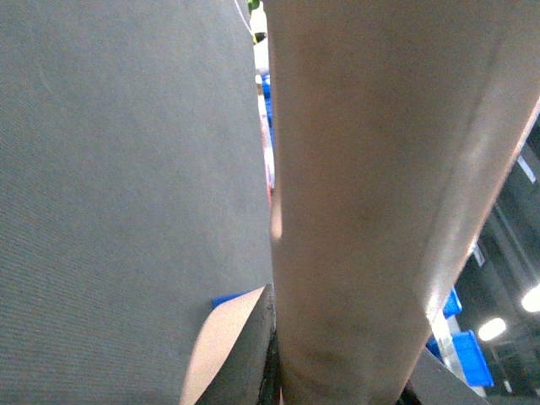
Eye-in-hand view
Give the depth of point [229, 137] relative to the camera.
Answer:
Its depth is about 731 millimeters.
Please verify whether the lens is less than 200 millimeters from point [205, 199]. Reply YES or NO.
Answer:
NO
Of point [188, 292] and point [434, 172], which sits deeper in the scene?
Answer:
Point [188, 292] is more distant.
